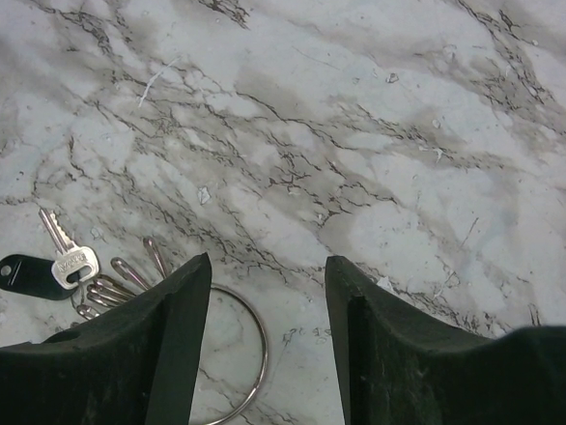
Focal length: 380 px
> Depth estimate for point column 53, row 65, please. Roughly is fine. Answer in a sentence.
The z-distance from the camera to point column 53, row 65 is 244 millimeters.
> How much farther away does point column 168, row 195 sit than point column 184, row 393? Roughly is fine. Answer in a sentence.
Along the optical axis, point column 168, row 195 is offset behind point column 184, row 393 by 128 millimeters.
> Is the camera more than 100 millimeters away from point column 179, row 56? Reply YES or NO.
YES
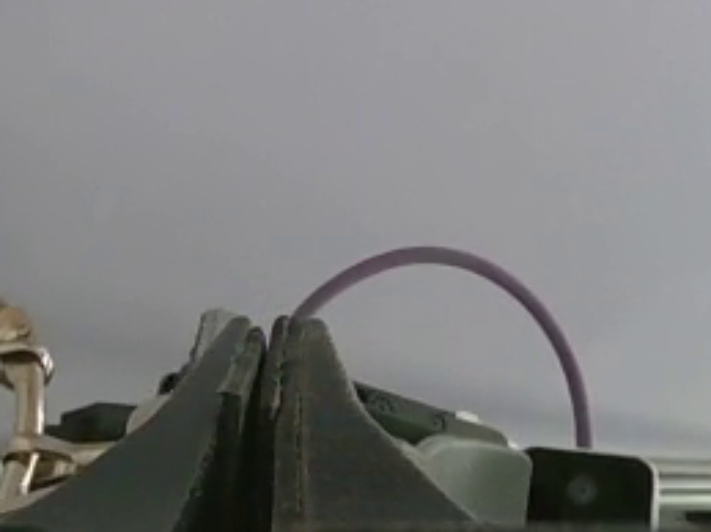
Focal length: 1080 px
> Depth estimate for point column 473, row 448, please. Roughly is fine. Answer in a sentence.
The z-distance from the camera to point column 473, row 448 is 281 millimeters.
> Is the camera more than 570 millimeters away from point column 97, row 270? Reply YES or NO.
YES
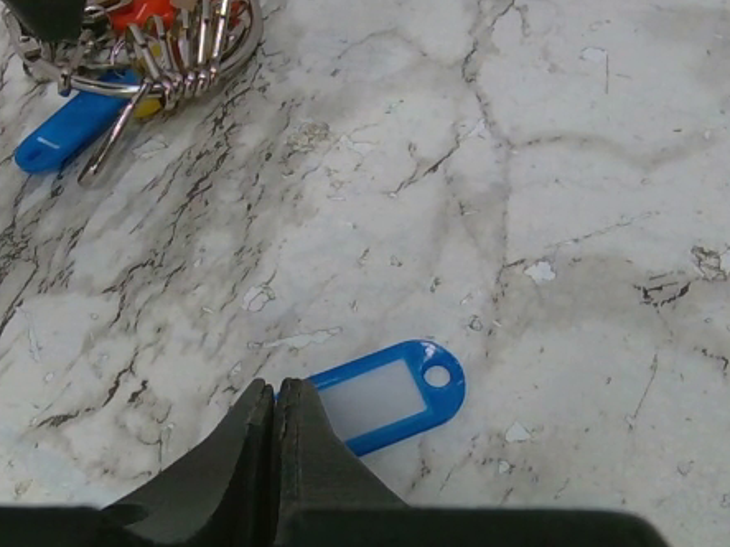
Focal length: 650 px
> Depth estimate for point column 290, row 170, please. Roughly is fine. Answer in a sentence.
The z-distance from the camera to point column 290, row 170 is 192 millimeters.
> Is the camera more than 420 millimeters away from point column 180, row 213? Reply YES or NO.
NO
